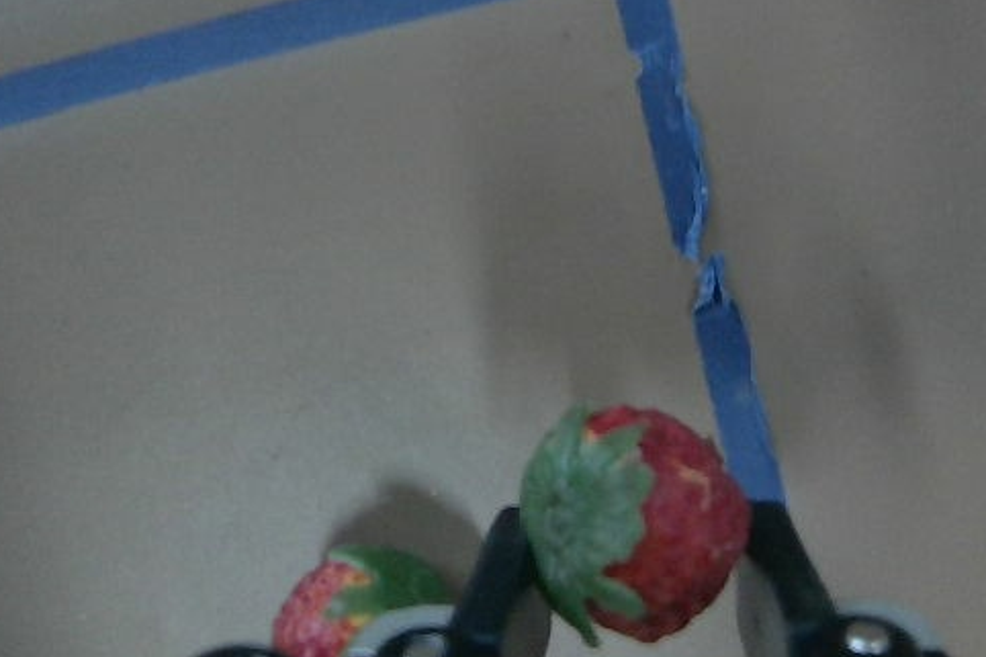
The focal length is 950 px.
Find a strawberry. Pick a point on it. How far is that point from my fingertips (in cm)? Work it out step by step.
Where the fingertips would meet: pixel (635, 562), depth: about 16.0 cm
Strawberry: pixel (635, 514), depth: about 11.9 cm
Ahead = object depth - fingertip depth = 11.9 - 16.0 = -4.1 cm
Right of the fingertips: about -0.3 cm
Down from the fingertips: about -2.1 cm
Straight-line distance = sqrt(ahead^2 + right^2 + down^2) = sqrt((-4.1)^2 + (-0.3)^2 + (-2.1)^2) = 4.6 cm
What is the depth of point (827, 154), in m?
0.183
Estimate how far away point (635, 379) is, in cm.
18.5
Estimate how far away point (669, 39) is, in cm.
18.3
